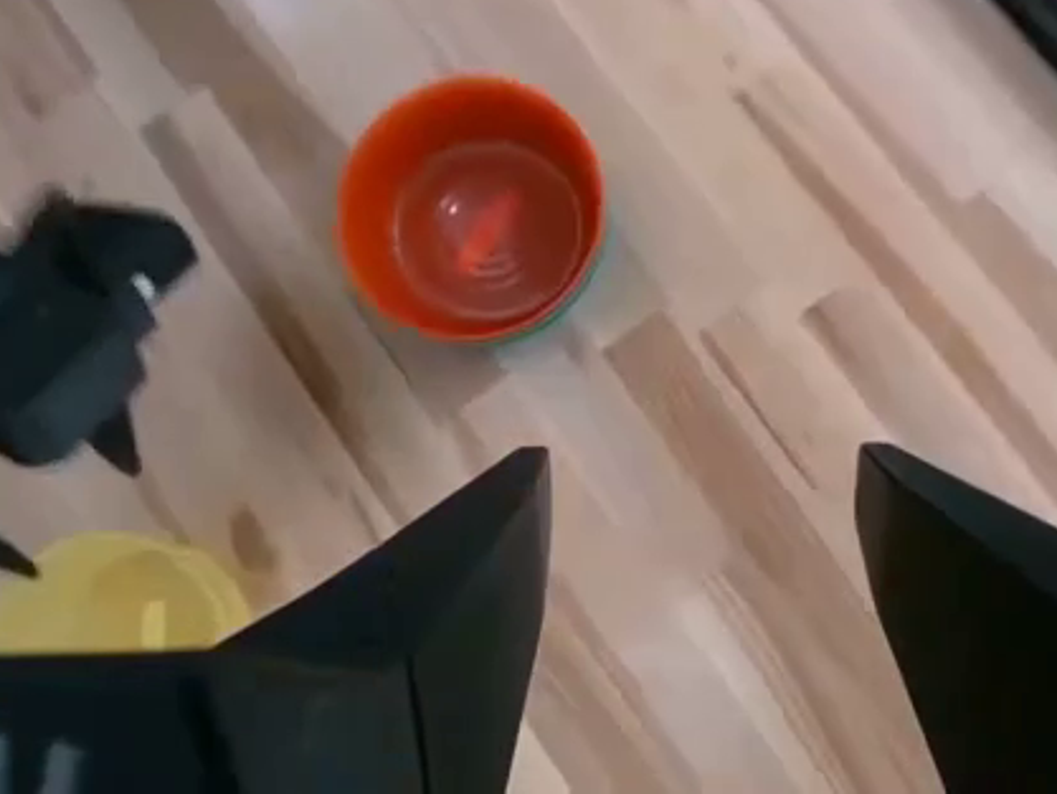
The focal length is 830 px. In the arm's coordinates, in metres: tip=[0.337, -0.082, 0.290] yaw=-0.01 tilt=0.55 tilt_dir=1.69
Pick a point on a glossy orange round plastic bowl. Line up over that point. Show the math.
Glossy orange round plastic bowl: at (472, 188)
Going straight down, the gripper lands at: (707, 488)
Error right in the picture ≈ -0.119 m
Error up in the picture ≈ 0.152 m
Picture right, in the arm's axes = (cos(yaw), sin(yaw)) = (cos(-0.01), sin(-0.01)) = (1.000, -0.010)
Picture up, in the arm's axes = (-sin(yaw), cos(yaw)) = (0.010, 1.000)
Move = error right × picture right + error up × picture up = -0.119 × (1.000, -0.010) + 0.152 × (0.010, 1.000) = (-0.117, 0.153) m
New position = tip + move = (0.337, -0.082) + (-0.117, 0.153) = (0.220, 0.071) m
Distance to move = √((-0.117)² + 0.153²) = 0.193 m
Lined up to begin with (within 0.02 m)? 0.193 ≥ 0.02, so no
